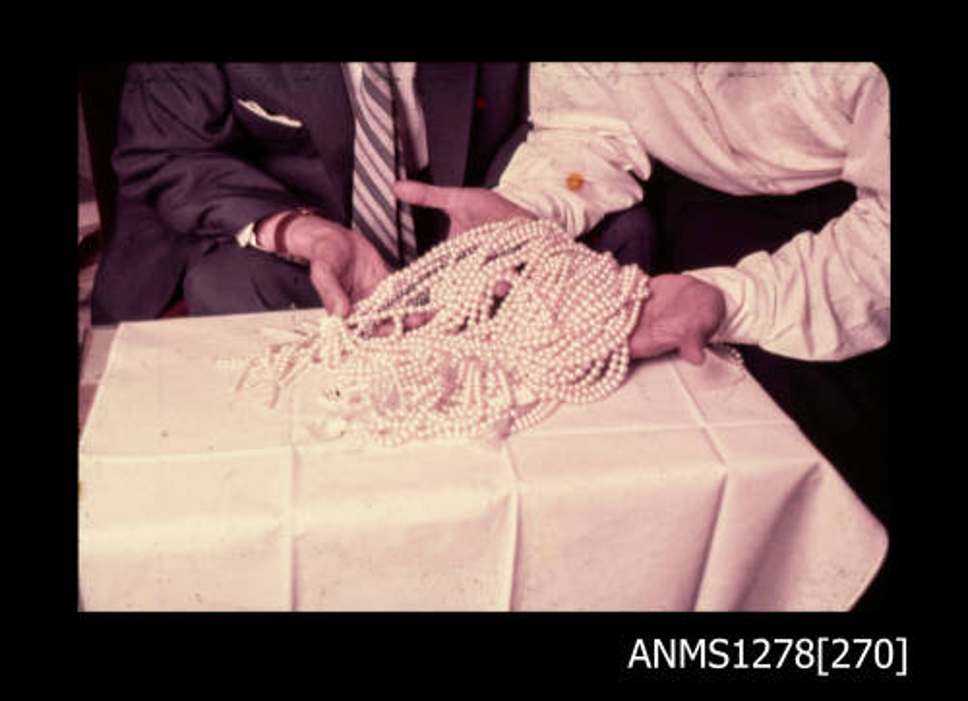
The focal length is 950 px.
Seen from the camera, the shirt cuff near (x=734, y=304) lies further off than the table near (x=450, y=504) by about 21.0 cm.
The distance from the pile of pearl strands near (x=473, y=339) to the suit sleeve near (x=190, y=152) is 52.5 cm.
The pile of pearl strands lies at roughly 85.7 cm from the camera.
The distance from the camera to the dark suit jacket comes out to 123.7 cm.
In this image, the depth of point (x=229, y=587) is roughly 75.3 cm.
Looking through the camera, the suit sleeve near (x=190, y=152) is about 116.8 cm away.
